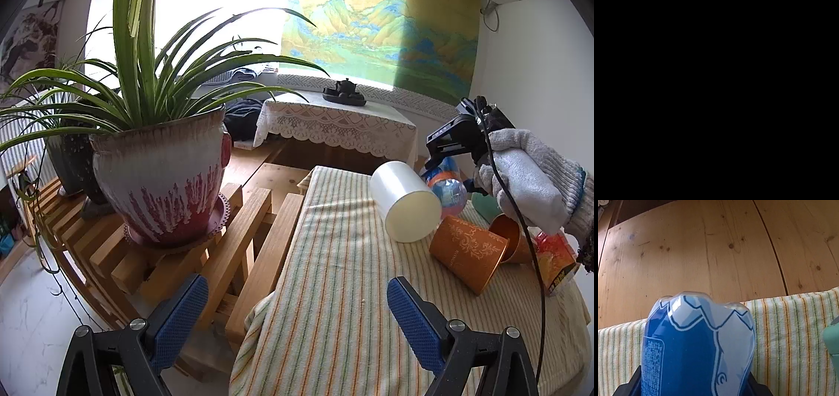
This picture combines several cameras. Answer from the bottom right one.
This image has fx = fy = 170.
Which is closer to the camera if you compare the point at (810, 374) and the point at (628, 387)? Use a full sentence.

Comparing the point at (810, 374) and the point at (628, 387), the smaller distance from the camera belongs to the point at (628, 387).

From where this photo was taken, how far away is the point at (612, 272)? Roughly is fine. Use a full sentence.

From where the picture was taken, the point at (612, 272) is about 589 millimeters away.

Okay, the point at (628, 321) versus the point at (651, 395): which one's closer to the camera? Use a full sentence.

Between the point at (628, 321) and the point at (651, 395), the one that comes first in depth is the point at (651, 395).

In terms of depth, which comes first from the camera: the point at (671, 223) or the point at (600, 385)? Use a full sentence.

The nearer to the camera, of the point at (671, 223) and the point at (600, 385), is the point at (600, 385).

